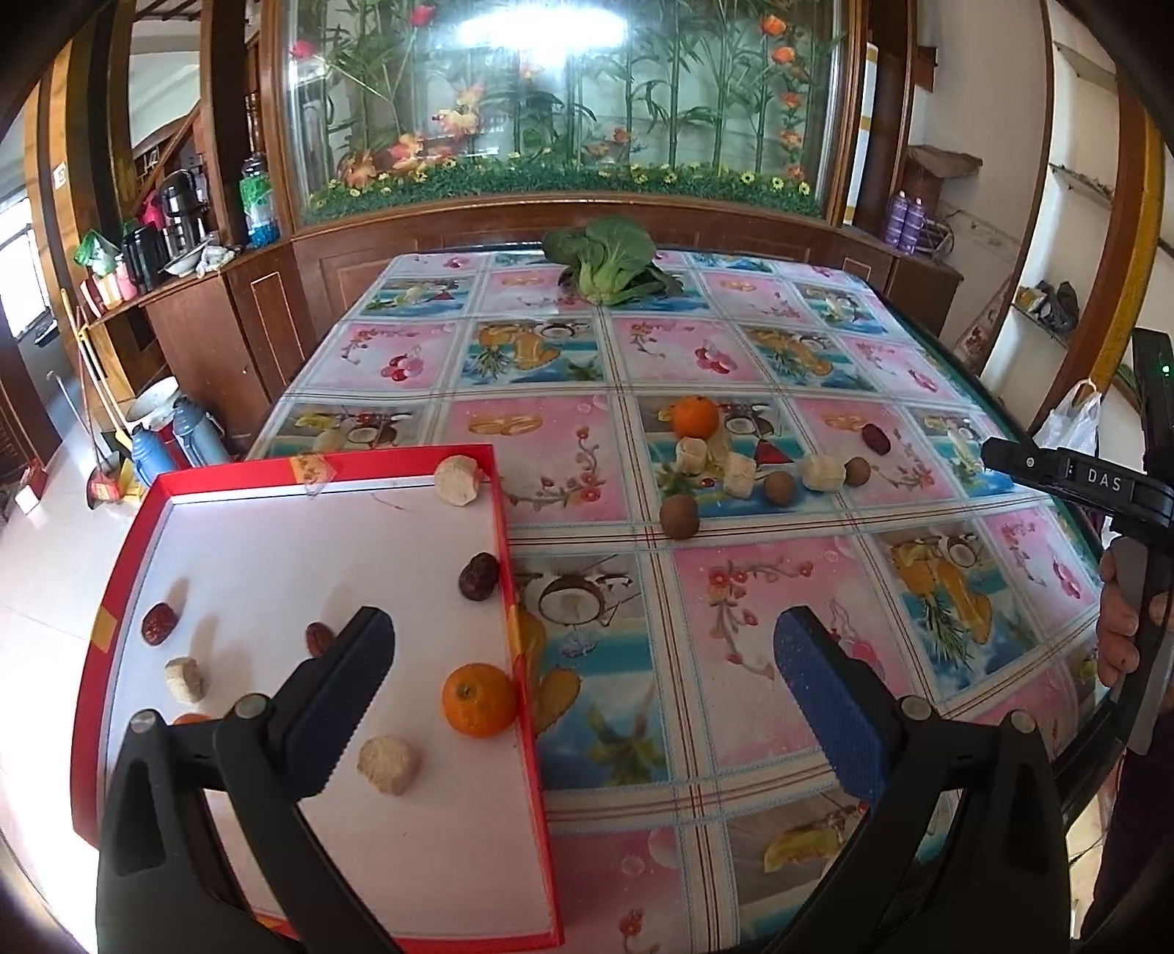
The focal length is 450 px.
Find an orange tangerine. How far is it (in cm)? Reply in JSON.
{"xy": [695, 417], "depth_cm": 29.9}
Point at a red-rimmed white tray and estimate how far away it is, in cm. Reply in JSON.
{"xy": [323, 522], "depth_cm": 24.3}
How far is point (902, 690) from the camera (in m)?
0.180
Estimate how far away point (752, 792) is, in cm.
15.3
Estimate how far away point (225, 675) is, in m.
0.163
